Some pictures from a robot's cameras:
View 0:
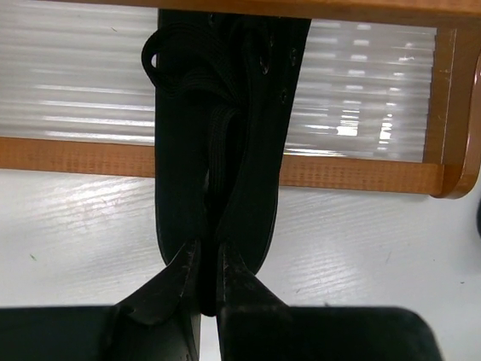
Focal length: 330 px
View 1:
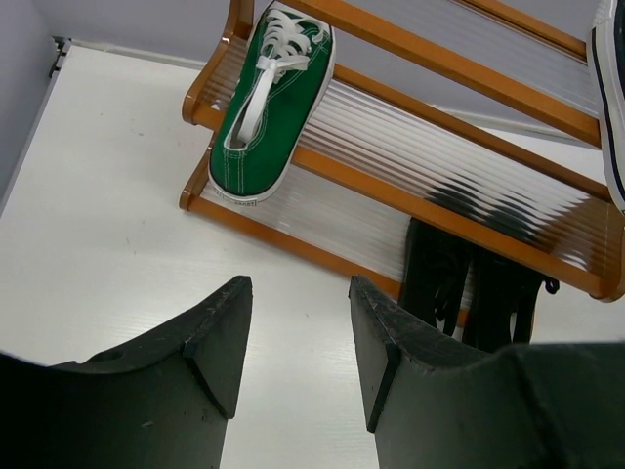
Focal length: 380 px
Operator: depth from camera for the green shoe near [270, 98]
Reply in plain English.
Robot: It's 0.341 metres away.
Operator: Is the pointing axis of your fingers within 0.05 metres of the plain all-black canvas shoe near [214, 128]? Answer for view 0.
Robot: Yes.
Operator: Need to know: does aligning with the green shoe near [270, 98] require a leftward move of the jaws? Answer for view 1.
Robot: Yes.
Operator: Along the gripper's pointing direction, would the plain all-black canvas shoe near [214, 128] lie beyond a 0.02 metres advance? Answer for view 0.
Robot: Yes.
